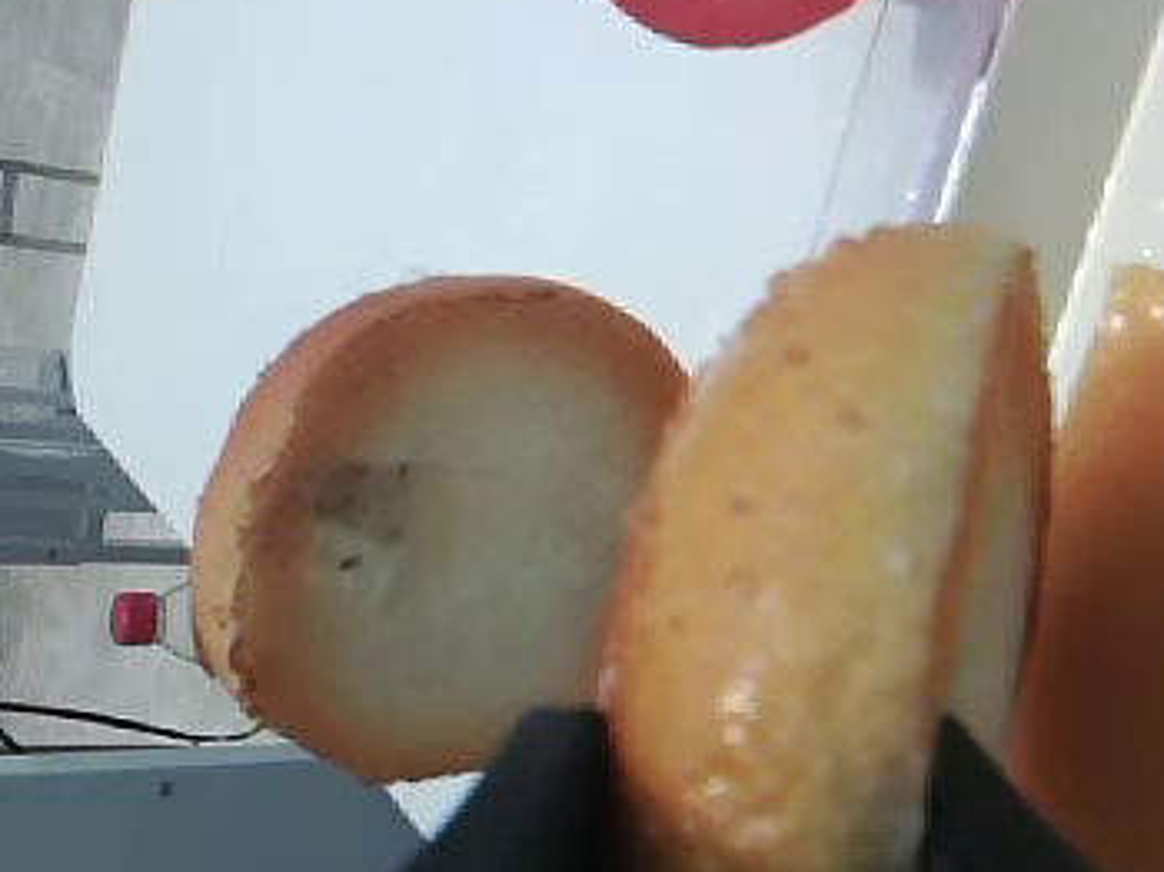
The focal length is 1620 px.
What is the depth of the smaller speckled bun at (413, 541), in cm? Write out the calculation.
Real size ≈ 8.8 cm
Endpoints: (346, 767), (492, 276)
Size in the image = √((492 − 346)² + (767 − 276)²) = 512 px
Depth = focal length × real size / size in the image = 1620 × 8.8 / 512 = 27.8 cm
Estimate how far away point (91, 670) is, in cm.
347.7
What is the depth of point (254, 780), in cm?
96.2
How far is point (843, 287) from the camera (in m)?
0.13
